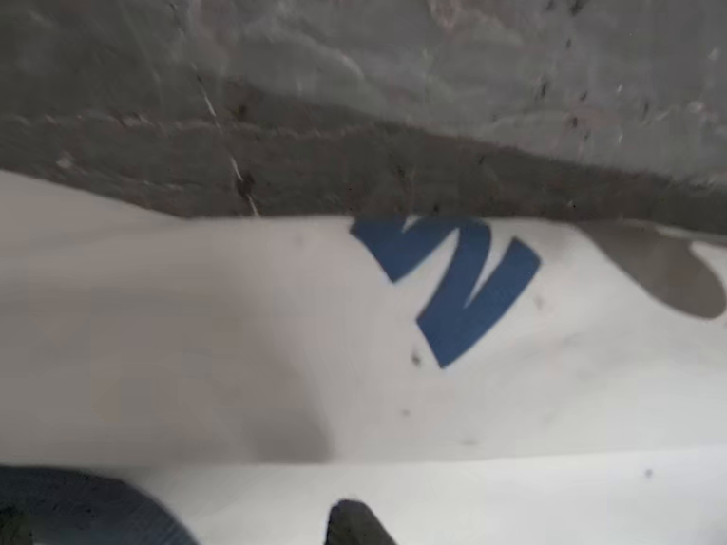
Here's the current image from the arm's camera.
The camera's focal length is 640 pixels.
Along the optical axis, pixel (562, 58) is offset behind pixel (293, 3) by 3.0 centimeters.
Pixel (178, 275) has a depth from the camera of 11.1 centimeters.
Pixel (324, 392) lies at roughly 12.7 centimeters from the camera.
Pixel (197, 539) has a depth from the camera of 12.1 centimeters.
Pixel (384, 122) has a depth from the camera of 12.8 centimeters.
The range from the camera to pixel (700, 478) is 17.5 centimeters.
